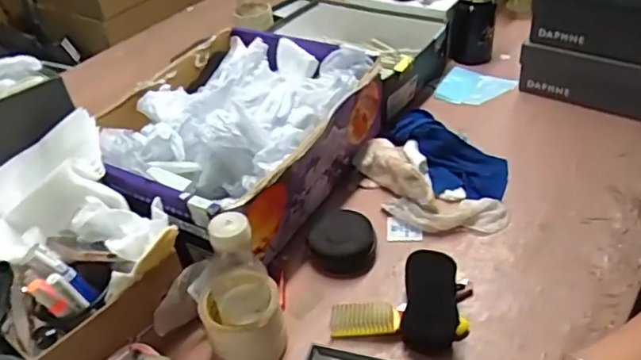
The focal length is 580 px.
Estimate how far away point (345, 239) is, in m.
0.742
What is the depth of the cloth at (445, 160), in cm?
89.6
